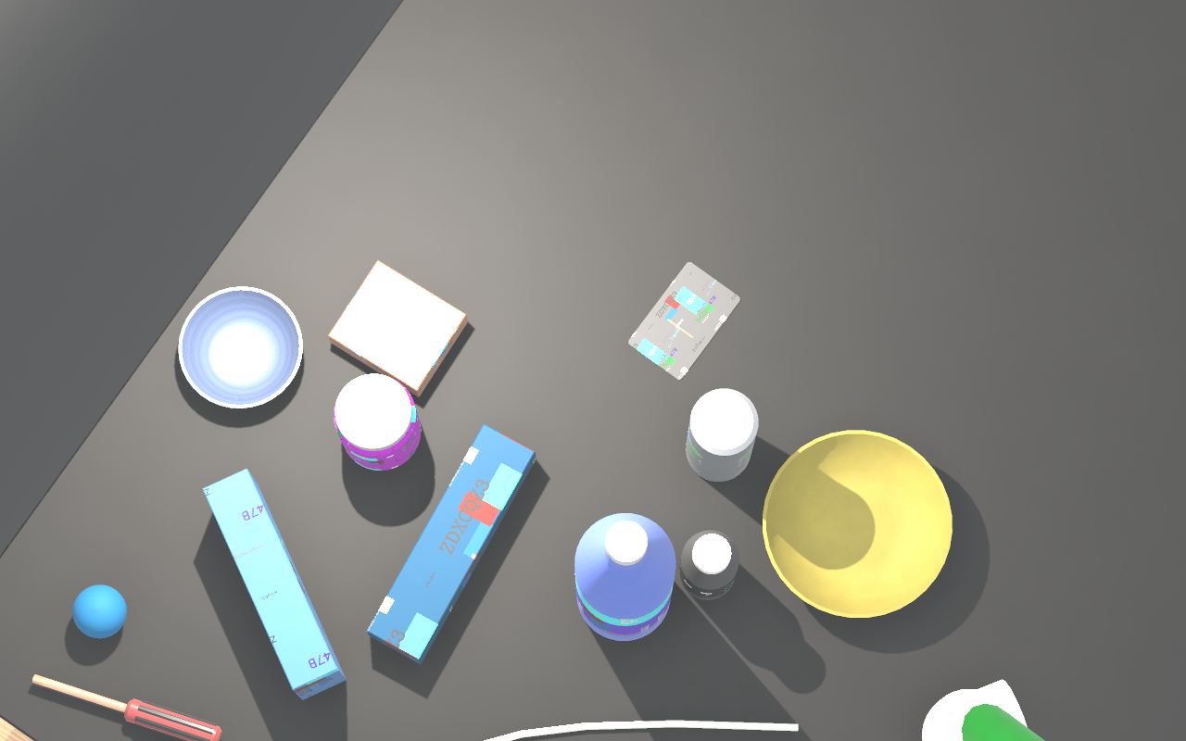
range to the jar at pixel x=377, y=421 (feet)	8.1
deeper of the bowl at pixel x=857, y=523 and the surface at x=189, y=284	surface at x=189, y=284
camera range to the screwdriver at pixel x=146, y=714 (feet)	8.2
